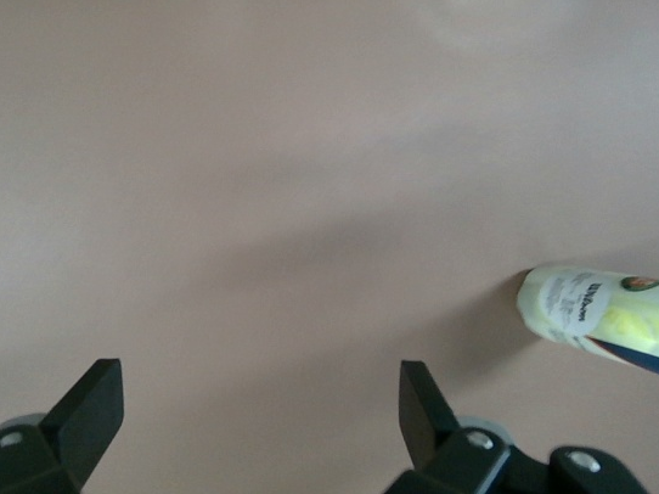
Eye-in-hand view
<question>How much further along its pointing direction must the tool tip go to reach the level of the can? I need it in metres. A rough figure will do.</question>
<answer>0.22</answer>
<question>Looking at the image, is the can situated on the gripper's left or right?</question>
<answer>right</answer>
